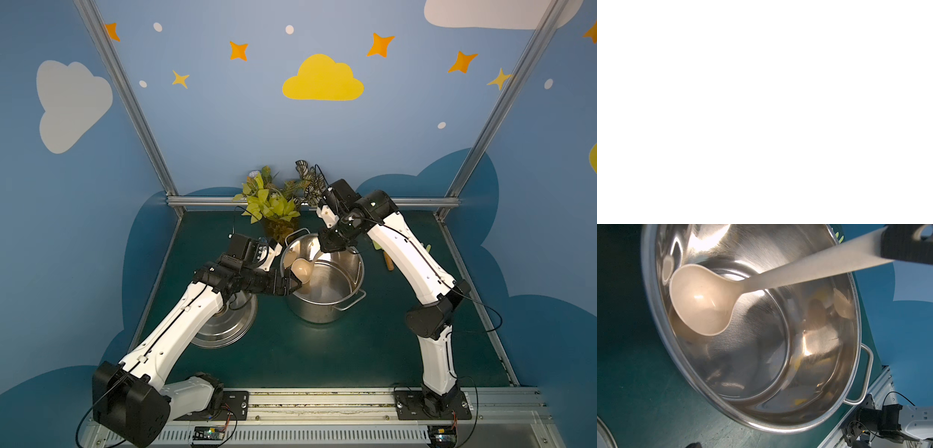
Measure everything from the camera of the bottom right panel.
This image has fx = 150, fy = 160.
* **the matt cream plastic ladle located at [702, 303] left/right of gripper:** Left
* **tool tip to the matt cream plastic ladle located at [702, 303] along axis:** 148 millimetres
